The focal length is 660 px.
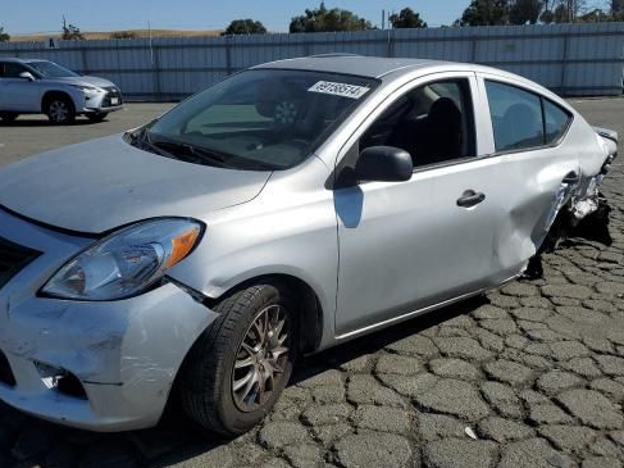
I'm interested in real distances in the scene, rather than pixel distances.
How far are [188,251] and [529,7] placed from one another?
65.2m

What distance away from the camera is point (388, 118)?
3553mm

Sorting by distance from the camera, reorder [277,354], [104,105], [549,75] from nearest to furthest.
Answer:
[277,354], [104,105], [549,75]

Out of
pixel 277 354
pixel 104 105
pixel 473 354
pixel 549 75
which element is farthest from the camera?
pixel 549 75

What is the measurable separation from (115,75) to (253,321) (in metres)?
25.0

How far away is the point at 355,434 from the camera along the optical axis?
9.88ft

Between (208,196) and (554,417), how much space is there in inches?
76.7

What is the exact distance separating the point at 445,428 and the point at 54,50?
26.2m

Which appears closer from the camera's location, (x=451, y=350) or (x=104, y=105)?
(x=451, y=350)

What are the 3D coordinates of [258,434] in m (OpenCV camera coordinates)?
(-0.25, 0.91, 3.00)

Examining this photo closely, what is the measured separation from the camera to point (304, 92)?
3.68 metres

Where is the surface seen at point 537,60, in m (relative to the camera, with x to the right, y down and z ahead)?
(8.18, -6.28, 24.04)

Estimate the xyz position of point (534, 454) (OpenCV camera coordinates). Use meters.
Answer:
(0.97, 0.96, 2.91)

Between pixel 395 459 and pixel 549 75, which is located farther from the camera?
pixel 549 75

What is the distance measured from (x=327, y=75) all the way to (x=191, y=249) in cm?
163

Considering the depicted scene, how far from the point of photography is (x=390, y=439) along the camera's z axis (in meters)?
2.99

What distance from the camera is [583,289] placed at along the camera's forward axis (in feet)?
15.9

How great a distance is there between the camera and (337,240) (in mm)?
3052

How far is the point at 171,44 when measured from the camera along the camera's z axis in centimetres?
2520

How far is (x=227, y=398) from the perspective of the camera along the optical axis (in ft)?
9.07

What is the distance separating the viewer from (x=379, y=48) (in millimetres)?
24645

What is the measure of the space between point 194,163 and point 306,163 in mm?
573
